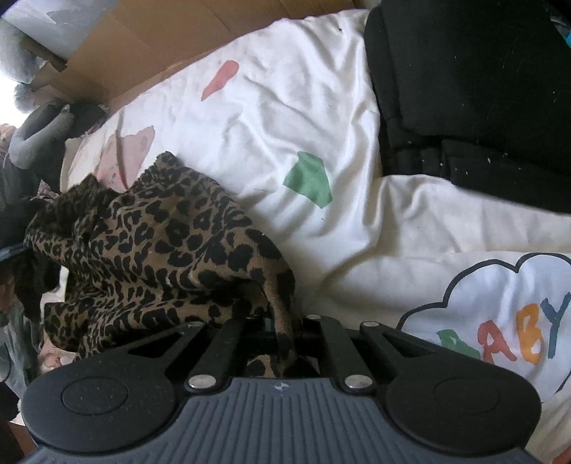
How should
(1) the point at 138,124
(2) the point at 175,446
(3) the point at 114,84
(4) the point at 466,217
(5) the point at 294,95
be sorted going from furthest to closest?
(3) the point at 114,84
(1) the point at 138,124
(5) the point at 294,95
(4) the point at 466,217
(2) the point at 175,446

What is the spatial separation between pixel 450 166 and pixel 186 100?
1.192 ft

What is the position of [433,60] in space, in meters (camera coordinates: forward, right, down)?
(0.151, 0.120, -0.146)

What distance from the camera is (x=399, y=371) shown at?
59 mm

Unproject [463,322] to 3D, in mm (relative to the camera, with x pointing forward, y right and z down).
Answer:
(136, 114, 52)

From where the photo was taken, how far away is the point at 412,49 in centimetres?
16.4

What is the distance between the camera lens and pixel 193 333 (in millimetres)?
79

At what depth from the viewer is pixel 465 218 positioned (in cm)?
15.4

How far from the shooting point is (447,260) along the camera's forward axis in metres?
0.15

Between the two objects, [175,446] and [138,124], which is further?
[138,124]

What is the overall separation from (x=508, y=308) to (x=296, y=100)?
26.0 centimetres

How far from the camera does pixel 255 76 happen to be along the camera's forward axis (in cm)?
28.5

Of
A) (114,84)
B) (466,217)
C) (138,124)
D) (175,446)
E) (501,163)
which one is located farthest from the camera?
(114,84)

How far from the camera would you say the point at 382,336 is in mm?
78

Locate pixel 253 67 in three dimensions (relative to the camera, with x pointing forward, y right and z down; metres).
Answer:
(0.293, -0.042, -0.229)

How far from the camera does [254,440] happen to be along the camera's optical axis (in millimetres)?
40

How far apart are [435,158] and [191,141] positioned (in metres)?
0.27

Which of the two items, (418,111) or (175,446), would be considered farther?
(418,111)

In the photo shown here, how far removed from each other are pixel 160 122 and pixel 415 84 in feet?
1.20

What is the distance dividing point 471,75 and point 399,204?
0.409 feet

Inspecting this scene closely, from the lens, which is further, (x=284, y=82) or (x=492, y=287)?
(x=284, y=82)

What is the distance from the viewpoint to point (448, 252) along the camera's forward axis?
6.24 inches

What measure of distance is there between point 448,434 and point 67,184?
759 millimetres
